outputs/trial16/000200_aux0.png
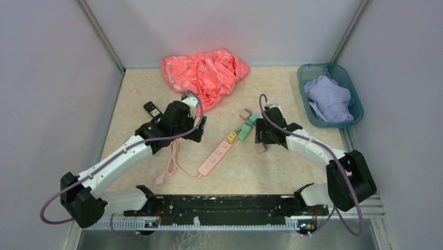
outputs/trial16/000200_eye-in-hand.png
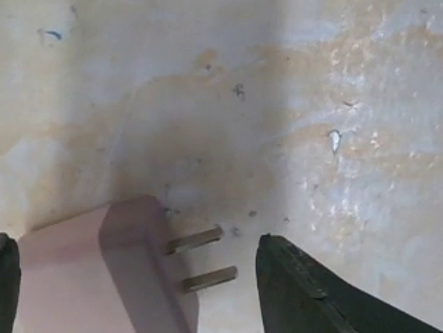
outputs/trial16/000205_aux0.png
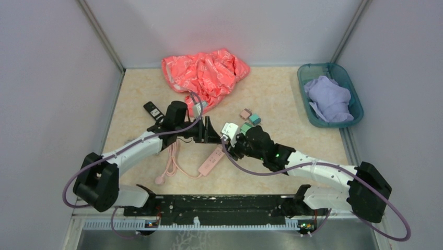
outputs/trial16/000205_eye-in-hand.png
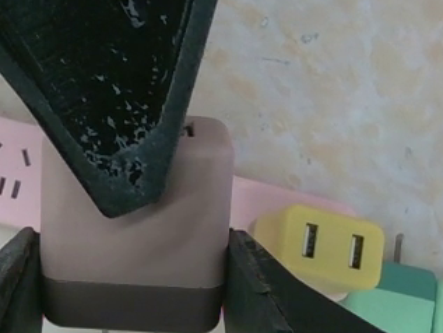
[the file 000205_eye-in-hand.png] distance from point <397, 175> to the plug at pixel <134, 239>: 22 centimetres.
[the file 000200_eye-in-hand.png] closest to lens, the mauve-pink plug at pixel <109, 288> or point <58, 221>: The mauve-pink plug at pixel <109, 288>.
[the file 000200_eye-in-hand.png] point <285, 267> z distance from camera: 12 centimetres.
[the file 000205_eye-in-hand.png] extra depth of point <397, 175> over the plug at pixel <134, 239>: 20 centimetres.
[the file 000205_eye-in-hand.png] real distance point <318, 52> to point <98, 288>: 23 centimetres.
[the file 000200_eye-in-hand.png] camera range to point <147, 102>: 17 centimetres.
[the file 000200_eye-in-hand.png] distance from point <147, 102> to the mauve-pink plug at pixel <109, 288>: 5 centimetres.
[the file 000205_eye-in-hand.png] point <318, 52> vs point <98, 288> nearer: Point <98, 288>.
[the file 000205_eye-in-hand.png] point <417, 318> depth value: 28 centimetres.
